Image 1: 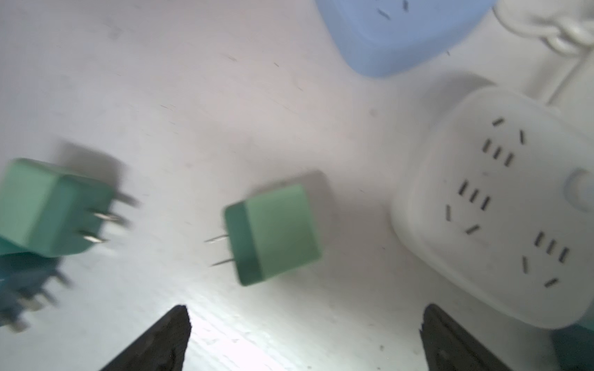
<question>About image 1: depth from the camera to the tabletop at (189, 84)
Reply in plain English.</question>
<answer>Looking through the camera, the tabletop at (189, 84) is about 16 cm away.</answer>
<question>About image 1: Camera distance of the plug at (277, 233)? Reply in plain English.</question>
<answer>The z-distance from the camera to the plug at (277, 233) is 12 cm.</answer>
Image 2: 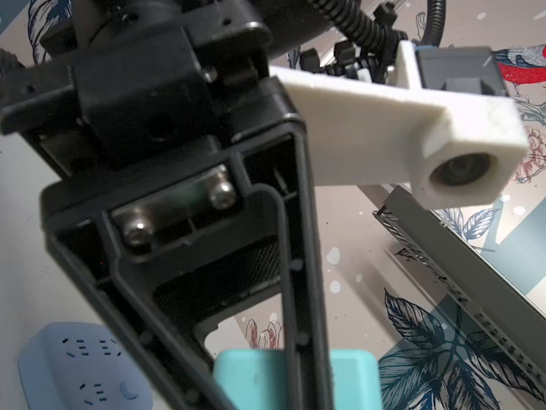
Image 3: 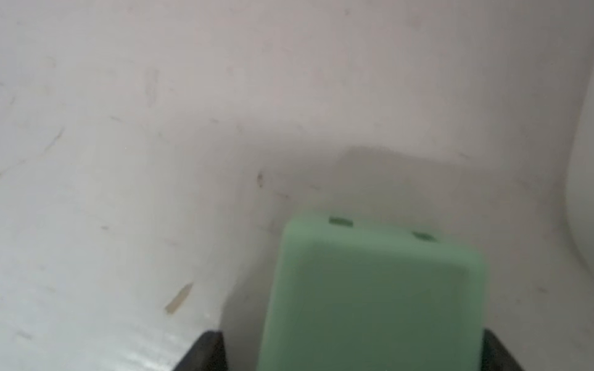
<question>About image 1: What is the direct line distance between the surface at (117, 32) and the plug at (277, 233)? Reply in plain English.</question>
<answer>The vector from the surface at (117, 32) to the plug at (277, 233) has a length of 18 cm.</answer>
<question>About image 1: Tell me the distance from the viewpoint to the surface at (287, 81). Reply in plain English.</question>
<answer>Looking through the camera, the surface at (287, 81) is about 16 cm away.</answer>
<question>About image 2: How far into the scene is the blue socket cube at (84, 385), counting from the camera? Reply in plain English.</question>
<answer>The distance between the camera and the blue socket cube at (84, 385) comes out to 29 cm.</answer>
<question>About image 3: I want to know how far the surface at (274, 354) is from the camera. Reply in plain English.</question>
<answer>The camera is separated from the surface at (274, 354) by 8 cm.</answer>
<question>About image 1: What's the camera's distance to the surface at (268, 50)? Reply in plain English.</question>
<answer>The z-distance from the camera to the surface at (268, 50) is 16 cm.</answer>
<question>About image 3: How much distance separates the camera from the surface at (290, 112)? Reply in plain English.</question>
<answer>The surface at (290, 112) sits 10 cm from the camera.</answer>
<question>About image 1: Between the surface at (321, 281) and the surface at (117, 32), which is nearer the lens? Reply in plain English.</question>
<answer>Of the surface at (117, 32) and the surface at (321, 281), nearest the camera position is the surface at (321, 281).</answer>
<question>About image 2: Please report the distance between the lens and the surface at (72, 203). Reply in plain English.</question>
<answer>The range from the camera to the surface at (72, 203) is 8 cm.</answer>
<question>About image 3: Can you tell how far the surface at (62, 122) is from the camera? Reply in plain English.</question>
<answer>The picture puts the surface at (62, 122) at a depth of 11 cm.</answer>
